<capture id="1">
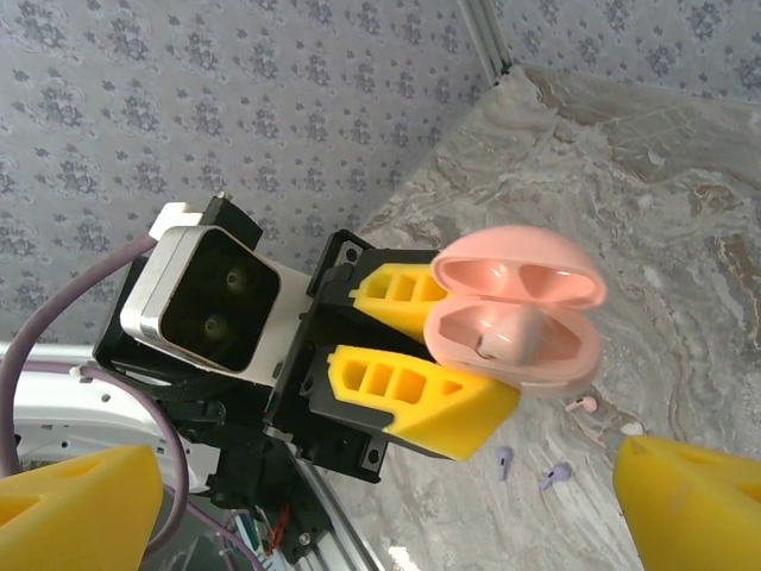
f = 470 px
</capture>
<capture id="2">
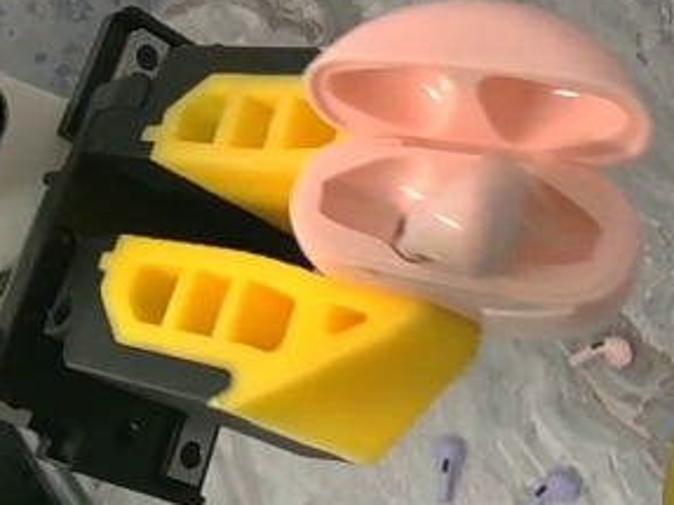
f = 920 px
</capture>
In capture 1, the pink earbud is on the right.
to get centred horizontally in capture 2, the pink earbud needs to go left.
